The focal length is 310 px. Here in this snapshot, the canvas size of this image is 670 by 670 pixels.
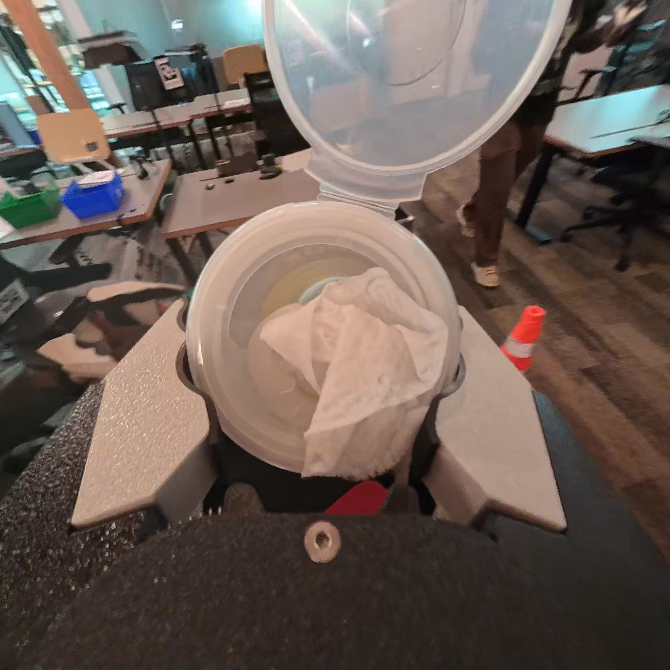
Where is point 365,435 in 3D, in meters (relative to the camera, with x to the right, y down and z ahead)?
(0.008, 0.026, 0.083)

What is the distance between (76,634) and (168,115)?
3748mm

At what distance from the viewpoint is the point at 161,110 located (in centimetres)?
295.1

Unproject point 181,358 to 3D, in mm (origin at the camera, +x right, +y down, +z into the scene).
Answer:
(-46, 7, 93)

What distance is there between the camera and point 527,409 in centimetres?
8.0

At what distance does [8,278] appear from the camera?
0.944ft

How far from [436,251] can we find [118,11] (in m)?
4.764

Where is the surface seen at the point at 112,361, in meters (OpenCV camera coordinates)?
(-0.201, 0.024, 0.275)

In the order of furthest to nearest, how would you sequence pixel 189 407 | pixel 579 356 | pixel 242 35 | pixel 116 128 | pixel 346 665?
pixel 242 35 → pixel 116 128 → pixel 579 356 → pixel 189 407 → pixel 346 665

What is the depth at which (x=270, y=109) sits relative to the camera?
2.153 meters

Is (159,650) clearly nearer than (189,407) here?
Yes

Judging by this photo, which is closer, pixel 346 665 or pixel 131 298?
pixel 346 665

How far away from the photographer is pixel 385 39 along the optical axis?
0.277ft

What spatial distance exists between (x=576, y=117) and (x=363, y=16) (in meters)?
2.863

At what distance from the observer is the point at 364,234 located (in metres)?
0.094

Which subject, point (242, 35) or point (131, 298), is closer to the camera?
point (131, 298)

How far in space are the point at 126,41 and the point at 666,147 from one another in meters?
2.602

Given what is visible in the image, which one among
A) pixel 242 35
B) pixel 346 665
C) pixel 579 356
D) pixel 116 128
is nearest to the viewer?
pixel 346 665

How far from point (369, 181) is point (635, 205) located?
2.803 metres

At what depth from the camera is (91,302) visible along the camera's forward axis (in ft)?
1.057

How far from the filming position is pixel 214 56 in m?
3.957

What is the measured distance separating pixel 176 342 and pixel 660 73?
24.412 ft

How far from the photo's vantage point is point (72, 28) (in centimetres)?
345.8
